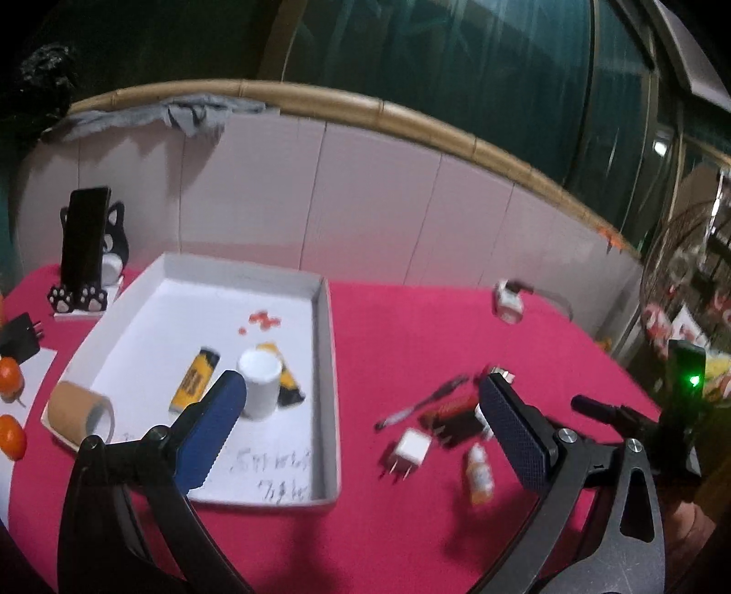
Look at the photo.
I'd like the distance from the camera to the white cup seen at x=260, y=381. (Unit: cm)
19.0 cm
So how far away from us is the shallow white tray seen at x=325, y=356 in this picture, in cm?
27.9 cm
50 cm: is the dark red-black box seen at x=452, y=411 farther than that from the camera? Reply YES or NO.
NO
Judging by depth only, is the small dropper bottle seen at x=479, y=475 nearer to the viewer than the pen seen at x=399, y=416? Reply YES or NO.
YES
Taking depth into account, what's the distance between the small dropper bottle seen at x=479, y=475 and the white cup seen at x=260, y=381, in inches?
7.9 in
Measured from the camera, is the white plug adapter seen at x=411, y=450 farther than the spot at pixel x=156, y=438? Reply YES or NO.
YES
